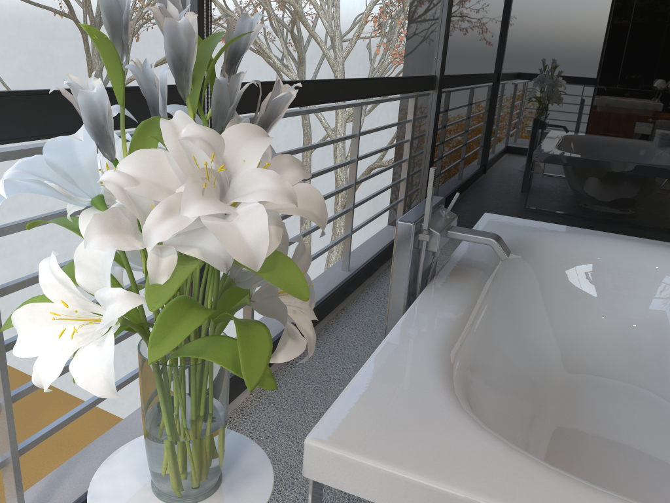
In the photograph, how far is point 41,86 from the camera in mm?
2298

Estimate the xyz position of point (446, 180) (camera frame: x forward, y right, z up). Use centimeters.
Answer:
(401, 77, 45)

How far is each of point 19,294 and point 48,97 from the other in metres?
1.45

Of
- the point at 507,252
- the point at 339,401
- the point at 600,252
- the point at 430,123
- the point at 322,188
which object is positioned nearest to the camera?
the point at 339,401

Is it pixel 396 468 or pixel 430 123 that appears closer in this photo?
pixel 396 468

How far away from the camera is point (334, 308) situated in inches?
111

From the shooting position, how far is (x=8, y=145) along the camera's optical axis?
230 centimetres

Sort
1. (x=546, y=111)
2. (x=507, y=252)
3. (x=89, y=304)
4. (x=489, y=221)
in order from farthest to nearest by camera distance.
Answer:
(x=546, y=111)
(x=489, y=221)
(x=507, y=252)
(x=89, y=304)

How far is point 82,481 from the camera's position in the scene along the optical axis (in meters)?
3.46

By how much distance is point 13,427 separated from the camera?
12.0 ft

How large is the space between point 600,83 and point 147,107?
3.00 m

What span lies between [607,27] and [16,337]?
418cm

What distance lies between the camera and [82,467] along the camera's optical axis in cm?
358

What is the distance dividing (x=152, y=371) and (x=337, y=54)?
37.1ft

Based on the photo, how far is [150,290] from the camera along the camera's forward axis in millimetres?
660

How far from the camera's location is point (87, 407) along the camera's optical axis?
359 cm

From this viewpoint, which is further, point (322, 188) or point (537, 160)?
point (537, 160)

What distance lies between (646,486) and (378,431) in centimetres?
110

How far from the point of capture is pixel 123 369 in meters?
2.36

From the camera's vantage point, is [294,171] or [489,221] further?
[489,221]

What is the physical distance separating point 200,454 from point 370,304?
2.04m

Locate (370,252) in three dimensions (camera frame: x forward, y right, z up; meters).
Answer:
(5.51, 0.34, -0.06)

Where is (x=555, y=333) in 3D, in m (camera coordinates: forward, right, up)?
(2.39, 0.91, -0.36)
